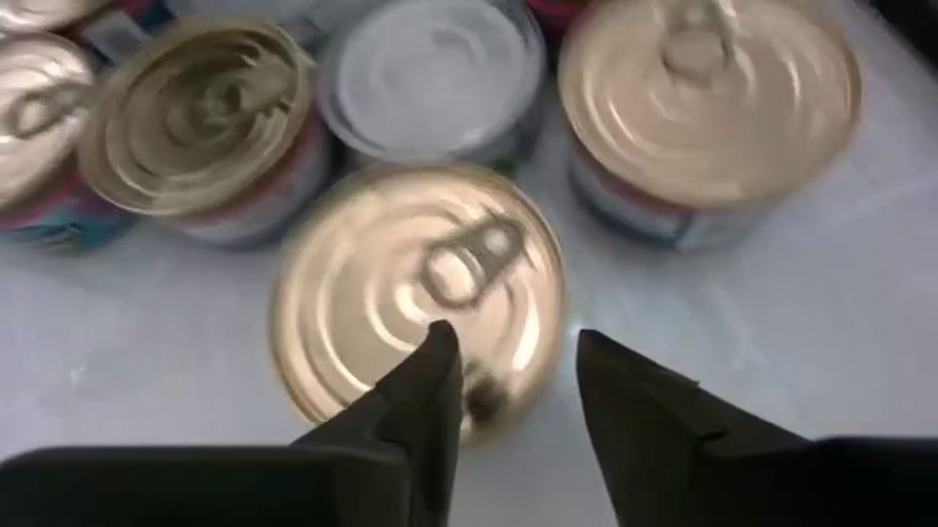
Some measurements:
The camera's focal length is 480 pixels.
Horizontally, the gold tin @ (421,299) is offset from the gripper to the left.
The gold tin lies ahead of the gripper tips, along the gripper axis, by 2.7 cm.
